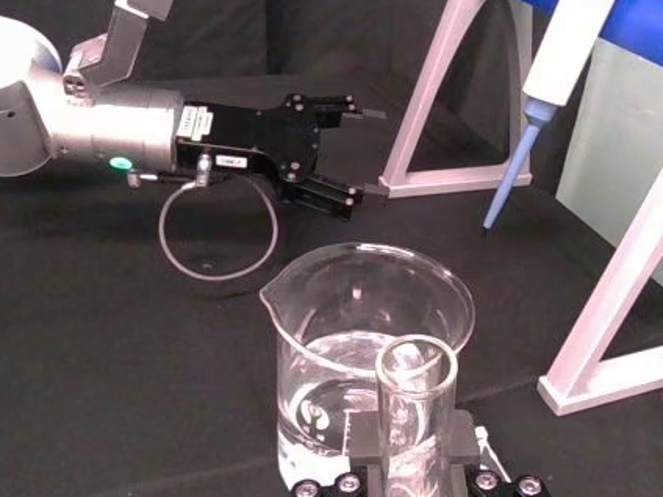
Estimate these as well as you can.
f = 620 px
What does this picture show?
A gripper holds a clear glass tube in front of a glass beaker, with a robot arm and a hanging pipette in the background.
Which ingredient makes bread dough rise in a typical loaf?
Yeast
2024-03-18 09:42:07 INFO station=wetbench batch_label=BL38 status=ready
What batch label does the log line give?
BL38
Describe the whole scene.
A clear glass beaker stands on a black cloth surface, with a glass test tube held by a gripper in front of it. A silver robot arm with a black two-fingered gripper reaches in from the left. On the right, a white and blue pipette hangs near a stand with pale legs and a blue top.
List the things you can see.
Beaker, test tube, robot arm, grippers, cable, pipette, stand, black cloth
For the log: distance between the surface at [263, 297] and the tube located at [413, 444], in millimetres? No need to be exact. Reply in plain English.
The Euclidean distance from the surface at [263, 297] to the tube located at [413, 444] measures 152 millimetres.
